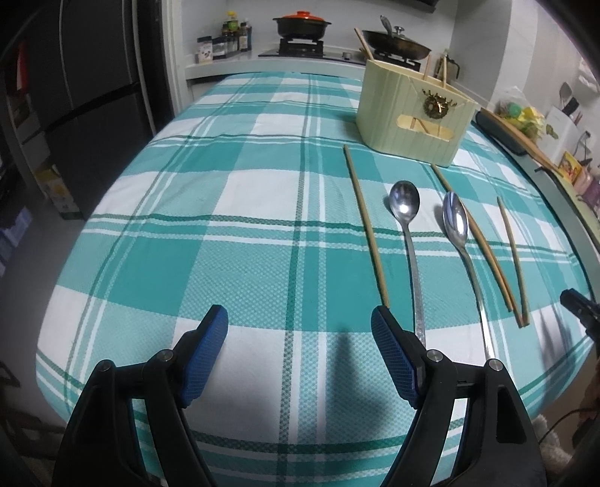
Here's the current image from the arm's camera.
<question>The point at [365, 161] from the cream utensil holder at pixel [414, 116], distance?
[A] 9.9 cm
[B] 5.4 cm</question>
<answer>[A] 9.9 cm</answer>
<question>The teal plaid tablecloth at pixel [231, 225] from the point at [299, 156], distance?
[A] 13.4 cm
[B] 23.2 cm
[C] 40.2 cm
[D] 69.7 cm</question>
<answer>[A] 13.4 cm</answer>
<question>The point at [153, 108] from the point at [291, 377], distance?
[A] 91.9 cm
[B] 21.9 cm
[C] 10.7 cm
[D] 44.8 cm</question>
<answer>[A] 91.9 cm</answer>
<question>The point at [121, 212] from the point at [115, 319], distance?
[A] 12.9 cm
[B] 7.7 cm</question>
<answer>[A] 12.9 cm</answer>
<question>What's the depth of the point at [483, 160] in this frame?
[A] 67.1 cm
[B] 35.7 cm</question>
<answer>[B] 35.7 cm</answer>
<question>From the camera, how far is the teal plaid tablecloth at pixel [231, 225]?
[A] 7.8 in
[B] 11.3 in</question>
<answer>[A] 7.8 in</answer>
